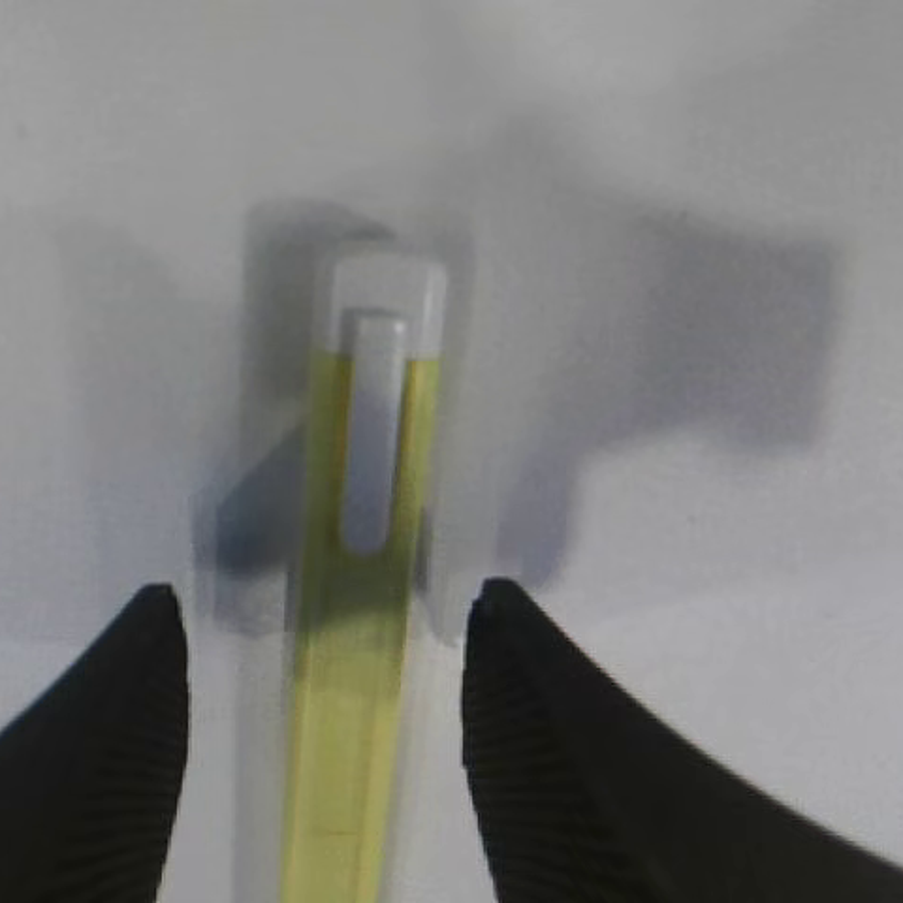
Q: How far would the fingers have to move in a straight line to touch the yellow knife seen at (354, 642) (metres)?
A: 0.007
